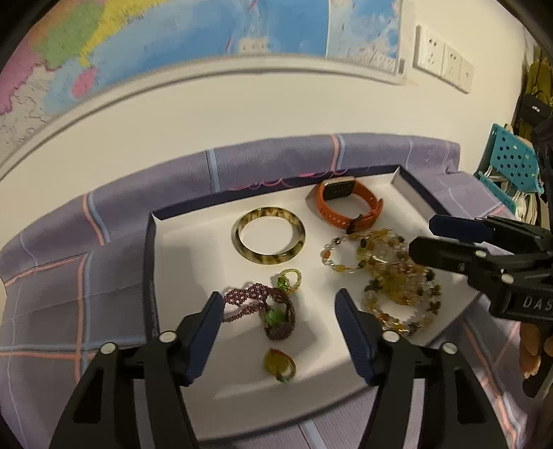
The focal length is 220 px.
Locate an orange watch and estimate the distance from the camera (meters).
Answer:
(348,205), 0.228 meters

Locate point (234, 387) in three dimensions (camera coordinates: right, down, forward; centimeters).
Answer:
(-2.8, 10.5, 10.9)

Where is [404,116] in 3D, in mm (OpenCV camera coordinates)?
(228, -199, 306)

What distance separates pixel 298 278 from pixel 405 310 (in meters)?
0.10

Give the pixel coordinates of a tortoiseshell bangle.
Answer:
[242, 240]

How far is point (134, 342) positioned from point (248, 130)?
9.95 inches

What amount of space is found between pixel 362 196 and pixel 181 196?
0.692ft

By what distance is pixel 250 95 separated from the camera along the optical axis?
21.9 cm

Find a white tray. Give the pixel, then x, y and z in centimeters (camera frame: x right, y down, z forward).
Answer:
[192, 244], at (-7.6, 1.7, 18.7)

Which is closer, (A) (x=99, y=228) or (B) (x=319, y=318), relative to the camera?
(B) (x=319, y=318)

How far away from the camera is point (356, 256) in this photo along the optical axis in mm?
182

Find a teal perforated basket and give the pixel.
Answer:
(514, 162)

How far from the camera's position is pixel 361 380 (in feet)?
0.37

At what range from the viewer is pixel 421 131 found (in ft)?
1.12

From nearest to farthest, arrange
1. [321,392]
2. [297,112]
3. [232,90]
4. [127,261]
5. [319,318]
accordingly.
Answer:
1. [321,392]
2. [319,318]
3. [127,261]
4. [232,90]
5. [297,112]

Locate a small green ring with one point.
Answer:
[290, 279]

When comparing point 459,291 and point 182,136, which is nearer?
point 459,291

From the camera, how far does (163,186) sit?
22.6 centimetres

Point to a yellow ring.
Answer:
(280, 365)

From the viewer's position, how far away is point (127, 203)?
8.44 inches

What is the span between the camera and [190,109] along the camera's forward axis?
20.4cm

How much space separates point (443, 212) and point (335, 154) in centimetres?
16.4

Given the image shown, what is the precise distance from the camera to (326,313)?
14.8 centimetres
